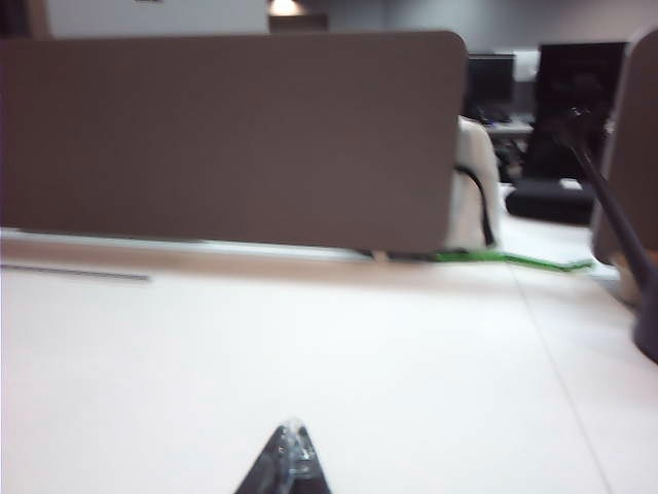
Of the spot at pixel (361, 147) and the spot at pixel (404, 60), the spot at pixel (361, 147) is lower.
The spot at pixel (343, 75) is 27.8 centimetres above the work surface.
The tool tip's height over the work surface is 19.7 centimetres.
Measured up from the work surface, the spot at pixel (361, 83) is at 26.8 centimetres.
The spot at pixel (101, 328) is 0.0 centimetres above the work surface.
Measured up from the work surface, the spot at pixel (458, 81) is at 27.1 centimetres.
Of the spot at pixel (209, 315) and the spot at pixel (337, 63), the spot at pixel (337, 63) is higher.
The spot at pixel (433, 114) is 22.8 centimetres above the work surface.
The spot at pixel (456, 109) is 23.5 centimetres above the work surface.
